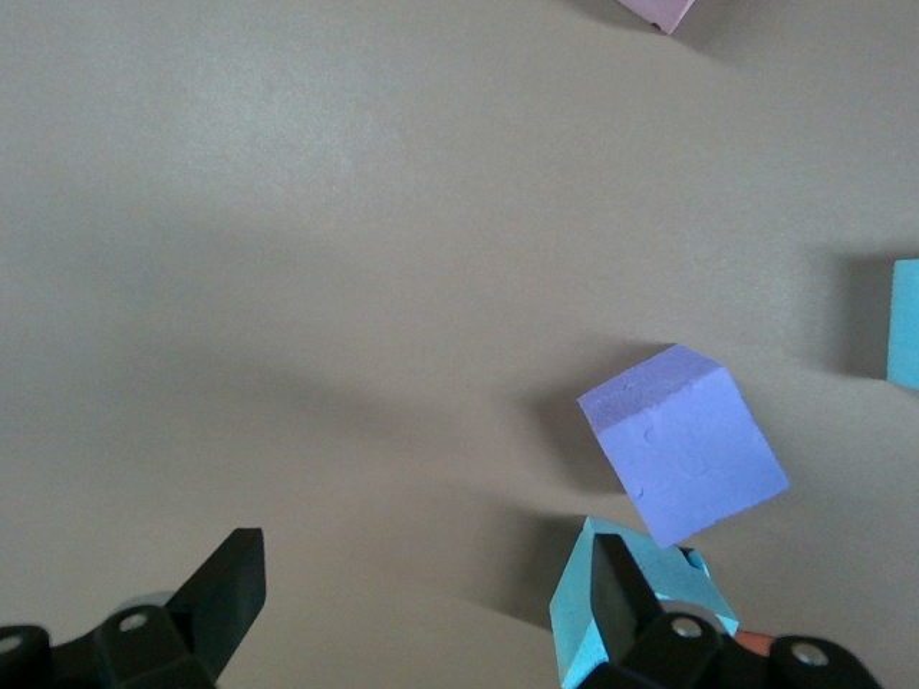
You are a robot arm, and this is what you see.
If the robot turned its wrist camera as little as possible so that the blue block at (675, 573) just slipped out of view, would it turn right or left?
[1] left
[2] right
1

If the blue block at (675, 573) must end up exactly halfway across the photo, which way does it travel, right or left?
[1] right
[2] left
2

